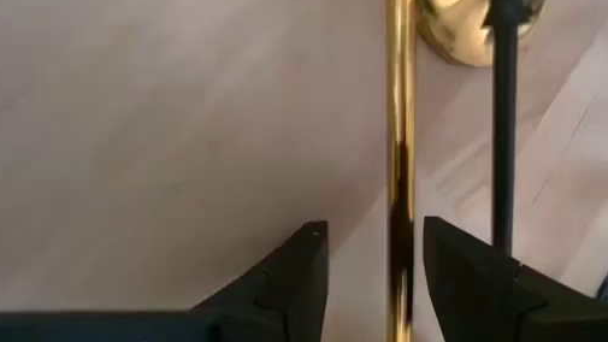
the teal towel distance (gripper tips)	not in the image
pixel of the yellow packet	yellow packet not visible
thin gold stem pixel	(402, 129)
